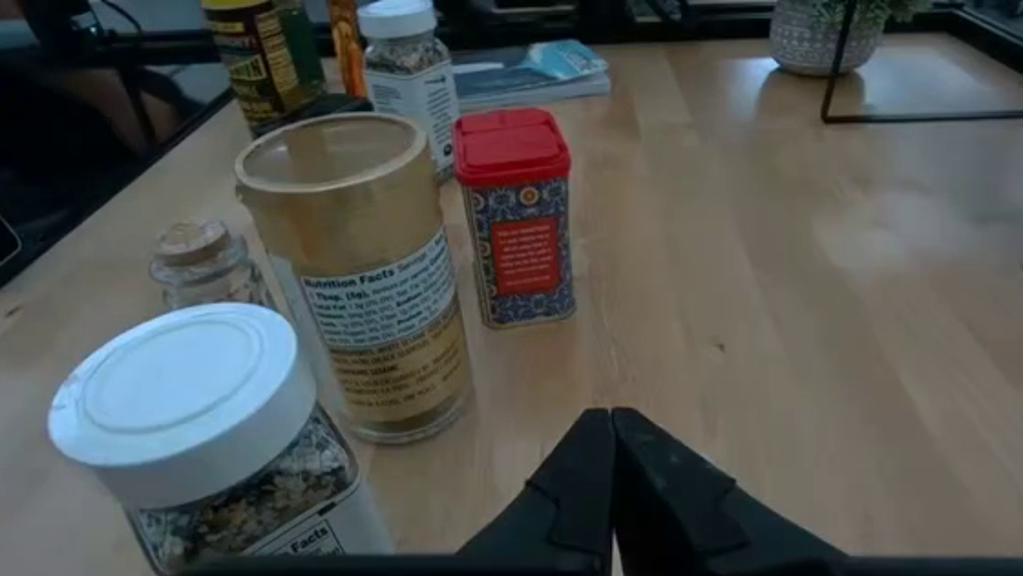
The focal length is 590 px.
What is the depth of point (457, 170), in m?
0.242
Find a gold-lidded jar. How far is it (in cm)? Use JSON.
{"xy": [337, 189], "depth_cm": 16.3}
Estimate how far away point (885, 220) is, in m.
0.347
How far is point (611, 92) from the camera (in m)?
0.524
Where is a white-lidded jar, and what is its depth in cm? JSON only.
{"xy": [190, 419], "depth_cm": 10.4}
